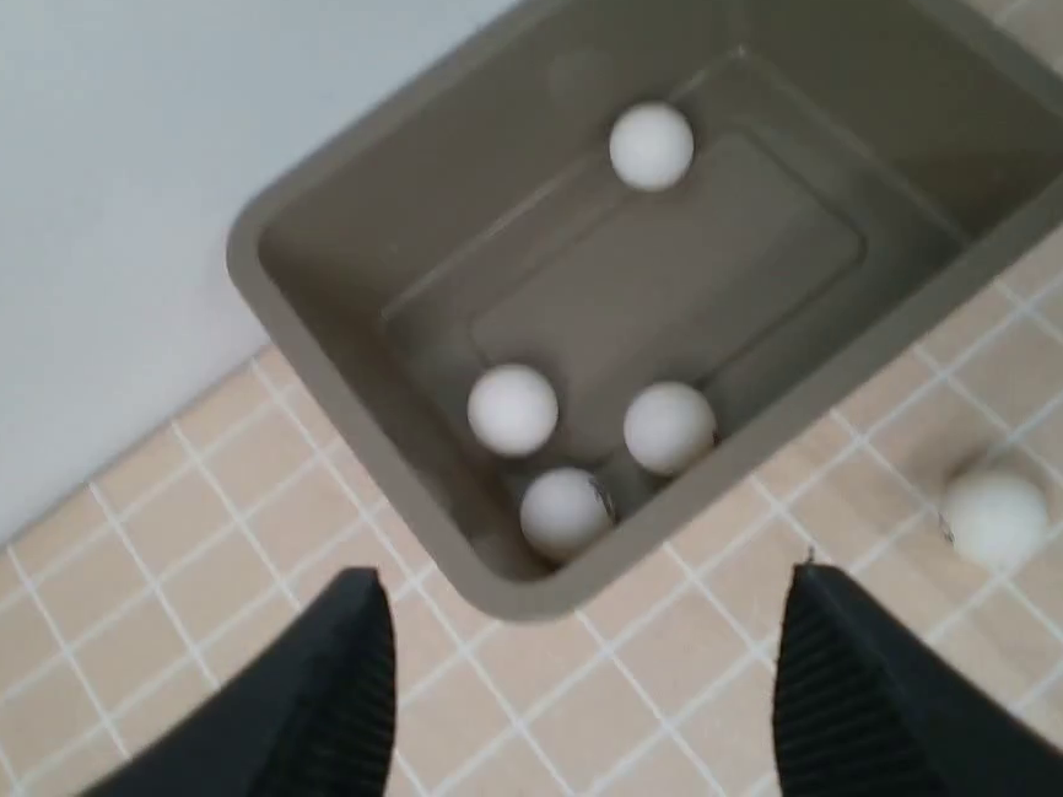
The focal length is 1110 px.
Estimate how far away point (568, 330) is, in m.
0.523
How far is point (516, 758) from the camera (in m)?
0.456
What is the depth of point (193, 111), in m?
0.423
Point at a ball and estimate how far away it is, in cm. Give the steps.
Location: (649, 138)
Edges: (651, 102), (651, 190)
Span in pixels = 190 − 102 = 88 px
True span ≈ 4.1 cm
Depth = focal length × true span / span in pixels = 1110 × 4.1 / 88 = 51.7 cm
